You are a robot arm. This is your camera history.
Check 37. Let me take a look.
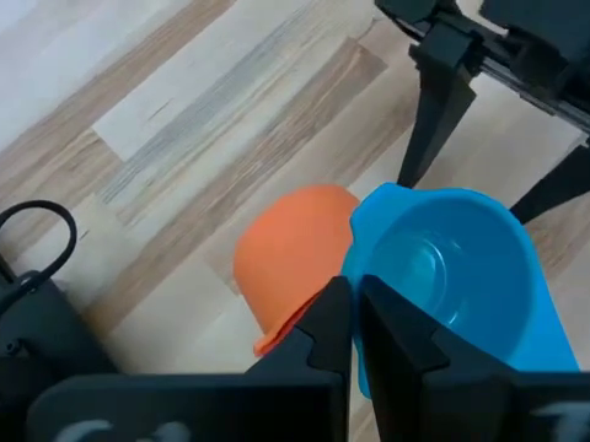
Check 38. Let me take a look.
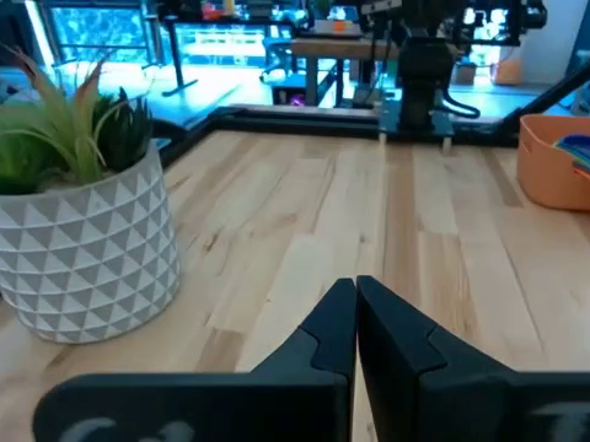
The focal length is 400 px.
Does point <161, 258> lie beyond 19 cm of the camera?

Yes.

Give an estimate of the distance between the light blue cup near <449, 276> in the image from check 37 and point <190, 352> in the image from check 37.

Around 18.9 cm.

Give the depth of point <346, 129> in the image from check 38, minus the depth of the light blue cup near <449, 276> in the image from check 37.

59.7 cm.

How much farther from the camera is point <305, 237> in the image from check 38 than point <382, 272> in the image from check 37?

32.0 cm.

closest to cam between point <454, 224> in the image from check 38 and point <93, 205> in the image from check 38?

Point <93, 205> in the image from check 38.

